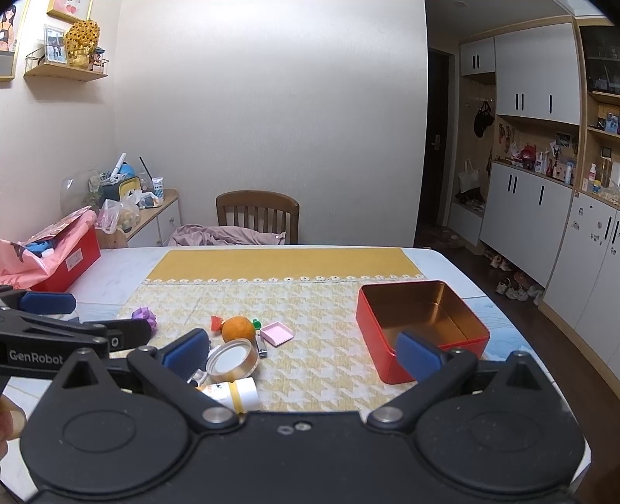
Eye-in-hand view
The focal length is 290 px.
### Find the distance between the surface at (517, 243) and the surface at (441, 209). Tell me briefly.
It's about 1.26 m.

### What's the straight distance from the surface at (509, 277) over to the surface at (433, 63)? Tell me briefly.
Roughly 2.40 m in a straight line.

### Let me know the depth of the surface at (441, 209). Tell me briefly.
Approximately 3.11 m.

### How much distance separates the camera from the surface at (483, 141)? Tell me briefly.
Depth: 2.52 m.

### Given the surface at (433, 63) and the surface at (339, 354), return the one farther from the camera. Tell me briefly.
The surface at (433, 63) lies farther out.

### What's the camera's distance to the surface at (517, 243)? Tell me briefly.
About 1.96 m from the camera.

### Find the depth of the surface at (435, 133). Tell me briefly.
I'd say 2.76 m.

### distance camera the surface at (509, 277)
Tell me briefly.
About 2.10 m from the camera.

